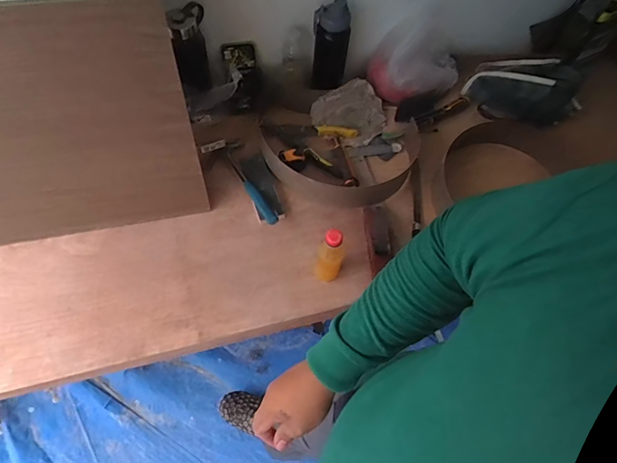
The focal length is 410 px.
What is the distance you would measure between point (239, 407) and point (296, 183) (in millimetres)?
749

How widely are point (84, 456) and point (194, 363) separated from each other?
394 millimetres

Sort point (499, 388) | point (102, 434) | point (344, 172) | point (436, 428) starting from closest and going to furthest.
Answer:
point (499, 388)
point (436, 428)
point (344, 172)
point (102, 434)

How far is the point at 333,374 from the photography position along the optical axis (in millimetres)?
475

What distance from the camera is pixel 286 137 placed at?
0.982 meters

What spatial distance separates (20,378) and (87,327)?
13.3 centimetres

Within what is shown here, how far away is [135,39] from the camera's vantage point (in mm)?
634

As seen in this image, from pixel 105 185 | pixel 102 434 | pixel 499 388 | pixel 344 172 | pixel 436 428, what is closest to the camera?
pixel 499 388

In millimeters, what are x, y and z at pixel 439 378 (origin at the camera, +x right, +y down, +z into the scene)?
(82, 92, 257)

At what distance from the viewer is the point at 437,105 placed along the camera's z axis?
40.65 inches

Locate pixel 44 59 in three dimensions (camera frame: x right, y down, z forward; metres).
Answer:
(-0.408, -0.267, 0.639)

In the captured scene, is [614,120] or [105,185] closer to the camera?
[105,185]

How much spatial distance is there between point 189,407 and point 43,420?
1.408 feet

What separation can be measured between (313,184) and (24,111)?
529 mm

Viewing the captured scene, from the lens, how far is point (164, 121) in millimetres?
733

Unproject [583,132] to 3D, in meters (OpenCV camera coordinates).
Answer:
(0.689, -0.247, 1.035)

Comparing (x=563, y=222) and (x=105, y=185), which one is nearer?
(x=563, y=222)

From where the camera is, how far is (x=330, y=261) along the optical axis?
76.0 centimetres

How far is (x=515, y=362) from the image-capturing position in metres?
0.209

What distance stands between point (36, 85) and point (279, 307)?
0.564 metres

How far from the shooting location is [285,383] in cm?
49.8

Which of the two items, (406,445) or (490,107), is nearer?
(406,445)

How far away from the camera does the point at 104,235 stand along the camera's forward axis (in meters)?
0.865
